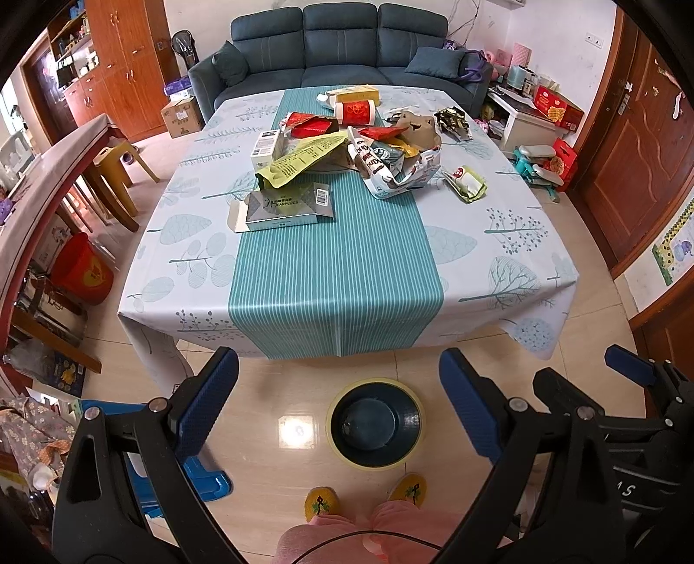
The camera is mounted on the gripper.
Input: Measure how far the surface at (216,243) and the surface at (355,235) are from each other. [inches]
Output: Close to 7 in.
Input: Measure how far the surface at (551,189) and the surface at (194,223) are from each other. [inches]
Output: Close to 81 in.
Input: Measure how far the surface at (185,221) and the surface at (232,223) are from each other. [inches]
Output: Close to 3 in.
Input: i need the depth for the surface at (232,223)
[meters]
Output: Somewhere near 0.32 m.
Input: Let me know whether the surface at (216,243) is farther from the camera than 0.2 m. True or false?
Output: True
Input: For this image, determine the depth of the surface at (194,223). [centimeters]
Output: Somewhere near 33 cm.
